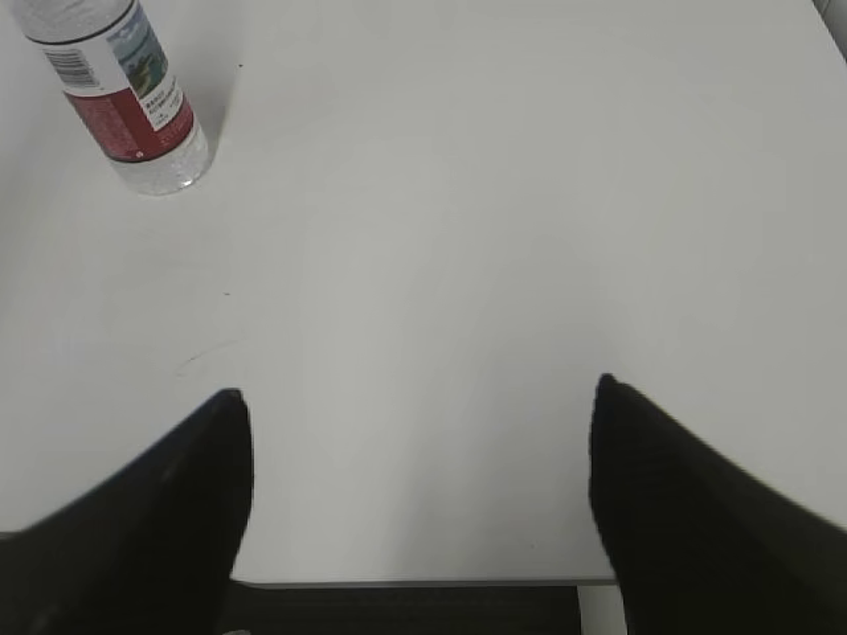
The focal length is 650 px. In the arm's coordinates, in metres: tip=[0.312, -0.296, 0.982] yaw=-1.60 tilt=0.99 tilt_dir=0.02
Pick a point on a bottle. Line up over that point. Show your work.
Bottle: at (126, 93)
Spot straight below the gripper: (449, 596)
Error right in the image ~ -0.178 m
Error up in the image ~ 0.262 m
Image right, in the arm's axes = (cos(yaw), sin(yaw)) = (cos(-1.60), sin(-1.60)) = (-0.029, -1.000)
Image up, in the arm's axes = (-sin(yaw), cos(yaw)) = (1.000, -0.029)
Move = error right * image right + error up * image up = -0.178 * (-0.029, -1.000) + 0.262 * (1.000, -0.029) = (0.267, 0.170) m
Target = tip + move = (0.312, -0.296) + (0.267, 0.170) = (0.579, -0.126) m
Length of the move = sqrt(0.267**2 + 0.170**2) = 0.317 m
Lined up to begin with (within 0.02 m)? 0.317 >= 0.02, so no
